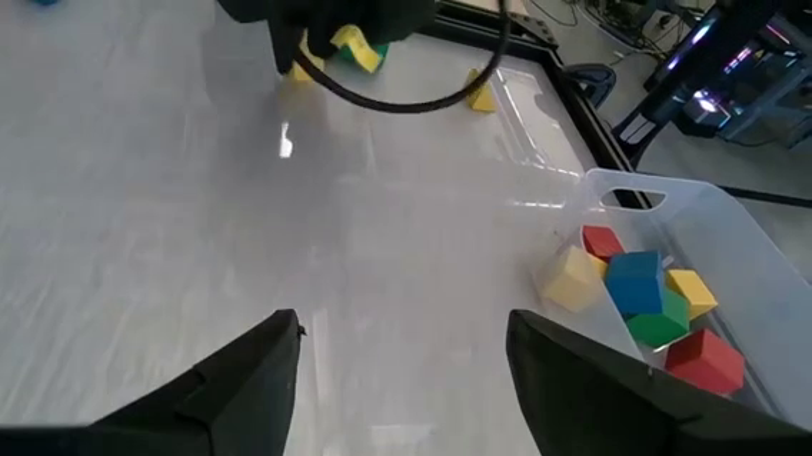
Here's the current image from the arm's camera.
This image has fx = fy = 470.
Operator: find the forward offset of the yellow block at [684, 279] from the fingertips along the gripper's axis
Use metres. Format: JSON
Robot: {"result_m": 0.220}
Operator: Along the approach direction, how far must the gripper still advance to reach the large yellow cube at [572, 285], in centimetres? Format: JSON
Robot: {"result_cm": 19.5}
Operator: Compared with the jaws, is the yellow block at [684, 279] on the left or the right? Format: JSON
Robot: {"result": "right"}
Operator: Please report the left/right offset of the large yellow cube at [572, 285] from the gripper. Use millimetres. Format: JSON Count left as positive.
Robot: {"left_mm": -139}
